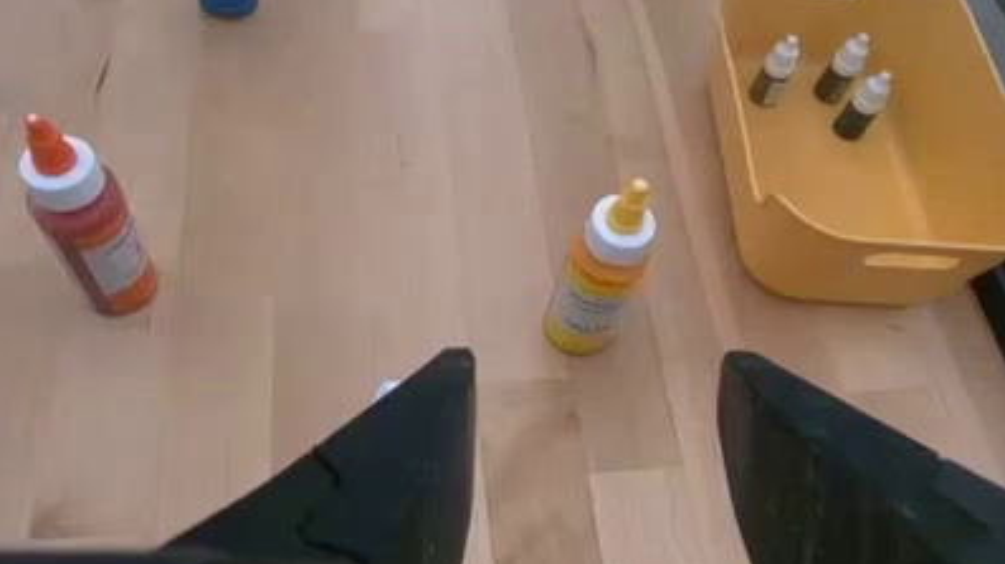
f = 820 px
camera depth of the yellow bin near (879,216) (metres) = 0.477
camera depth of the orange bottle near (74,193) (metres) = 0.314
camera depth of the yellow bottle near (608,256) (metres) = 0.337
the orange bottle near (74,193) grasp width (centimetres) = 3.3
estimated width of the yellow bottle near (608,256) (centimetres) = 3.1
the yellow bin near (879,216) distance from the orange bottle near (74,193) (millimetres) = 414
